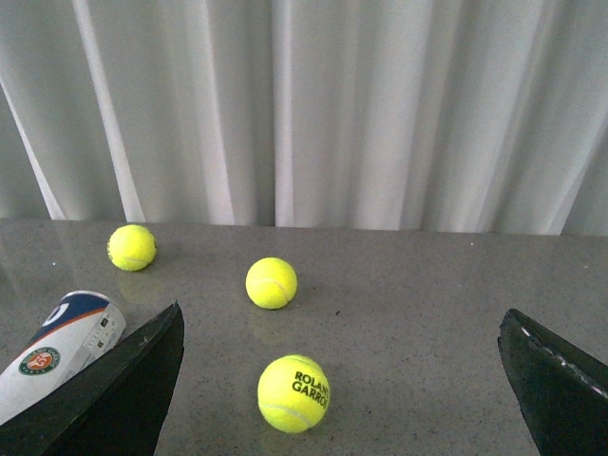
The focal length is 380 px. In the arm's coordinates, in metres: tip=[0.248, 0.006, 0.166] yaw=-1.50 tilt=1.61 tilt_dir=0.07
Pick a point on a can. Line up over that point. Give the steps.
Can: at (85, 325)
Where the gripper would land: below the picture
Gap right in the picture ≈ -0.238 m
Gap up in the picture ≈ 0.222 m
Picture right, in the arm's axes = (cos(yaw), sin(yaw)) = (cos(-1.50), sin(-1.50)) = (0.071, -0.997)
Picture up, in the arm's axes = (-sin(yaw), cos(yaw)) = (0.997, 0.071)
Move = gap right · picture right + gap up · picture up = -0.238 · (0.071, -0.997) + 0.222 · (0.997, 0.071) = (0.204, 0.253) m
Goal = tip + move = (0.248, 0.006) + (0.204, 0.253) = (0.452, 0.259) m
Length of the move = √(0.204² + 0.253²) = 0.325 m
Lined up before the move (within 0.02 m)? 0.325 ≥ 0.02, so no
